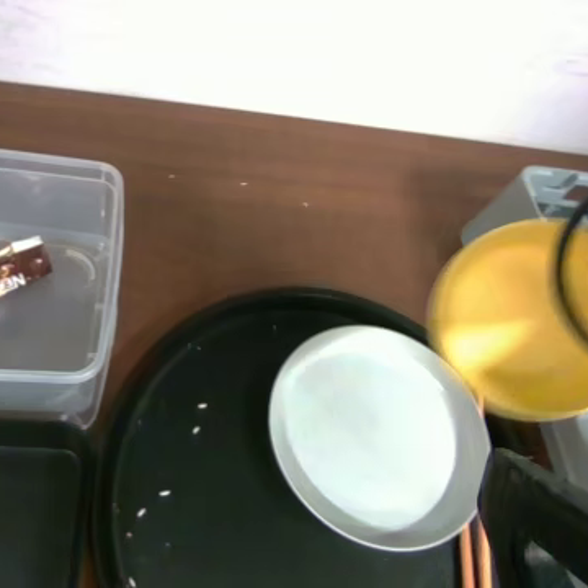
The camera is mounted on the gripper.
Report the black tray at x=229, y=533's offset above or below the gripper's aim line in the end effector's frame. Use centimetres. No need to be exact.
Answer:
It's 26 centimetres down in the gripper's frame.
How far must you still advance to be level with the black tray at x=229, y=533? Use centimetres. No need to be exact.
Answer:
Roughly 20 centimetres ahead of the tips.
